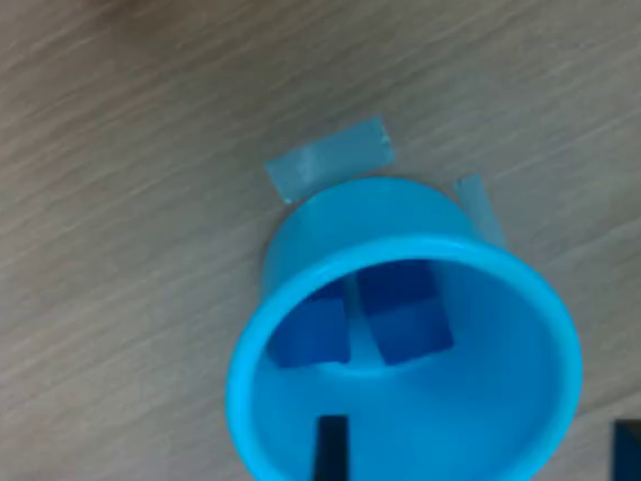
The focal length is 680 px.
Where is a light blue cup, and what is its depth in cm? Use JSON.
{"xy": [481, 409], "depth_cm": 22.8}
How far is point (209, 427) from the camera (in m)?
0.279
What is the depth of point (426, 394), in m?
0.253
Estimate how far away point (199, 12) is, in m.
0.216
